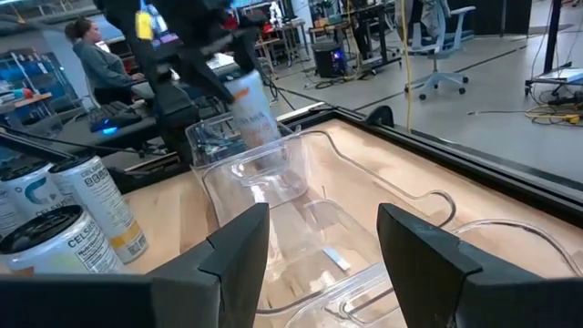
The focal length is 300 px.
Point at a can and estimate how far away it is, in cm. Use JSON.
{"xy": [79, 174], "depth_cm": 35.7}
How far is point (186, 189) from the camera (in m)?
0.593
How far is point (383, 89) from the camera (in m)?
3.820
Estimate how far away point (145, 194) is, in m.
0.618
